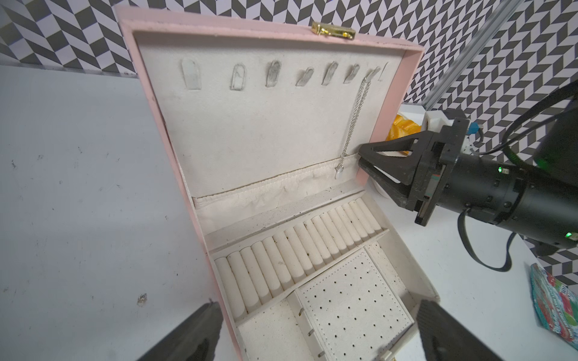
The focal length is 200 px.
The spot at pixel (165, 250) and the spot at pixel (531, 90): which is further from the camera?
The spot at pixel (531, 90).
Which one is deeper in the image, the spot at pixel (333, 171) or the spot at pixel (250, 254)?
The spot at pixel (333, 171).
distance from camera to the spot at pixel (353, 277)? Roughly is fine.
26 cm.
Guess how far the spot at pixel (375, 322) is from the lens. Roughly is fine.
24 cm.
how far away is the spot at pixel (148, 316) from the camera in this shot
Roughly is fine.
22 cm.
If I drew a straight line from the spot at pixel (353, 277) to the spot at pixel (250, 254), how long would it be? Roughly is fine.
13 cm.
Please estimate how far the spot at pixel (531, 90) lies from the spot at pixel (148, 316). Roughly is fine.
90 cm.
